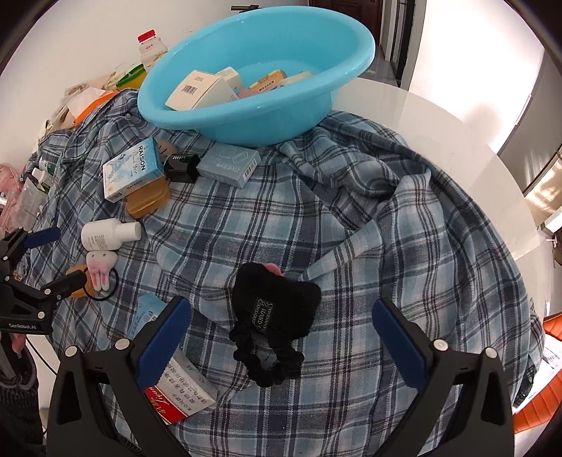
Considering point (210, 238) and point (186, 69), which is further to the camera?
point (186, 69)

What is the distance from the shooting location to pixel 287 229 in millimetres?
212

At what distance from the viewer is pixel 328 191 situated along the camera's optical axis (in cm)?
21.6

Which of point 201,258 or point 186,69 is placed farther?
point 186,69

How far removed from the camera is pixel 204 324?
0.179 metres

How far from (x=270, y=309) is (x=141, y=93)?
293mm

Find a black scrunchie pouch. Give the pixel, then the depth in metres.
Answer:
(278, 309), 0.142 metres

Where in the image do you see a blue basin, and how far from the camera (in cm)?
(246, 116), 14.7 cm

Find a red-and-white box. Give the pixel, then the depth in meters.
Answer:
(183, 390), 0.127 meters

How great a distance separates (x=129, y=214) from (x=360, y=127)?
320 millimetres

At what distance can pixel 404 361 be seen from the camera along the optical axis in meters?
0.067

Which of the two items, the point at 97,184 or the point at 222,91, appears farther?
the point at 97,184

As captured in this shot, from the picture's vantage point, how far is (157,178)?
0.235m

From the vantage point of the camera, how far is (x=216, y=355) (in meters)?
0.166

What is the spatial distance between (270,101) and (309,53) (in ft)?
0.771

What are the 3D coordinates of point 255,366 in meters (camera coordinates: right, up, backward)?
(-0.020, -0.103, -0.148)

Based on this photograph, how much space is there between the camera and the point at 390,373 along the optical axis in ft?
0.458

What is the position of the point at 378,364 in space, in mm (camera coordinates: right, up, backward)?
(83, -108, -145)

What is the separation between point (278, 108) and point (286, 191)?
0.321 feet

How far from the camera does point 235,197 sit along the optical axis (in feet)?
0.764
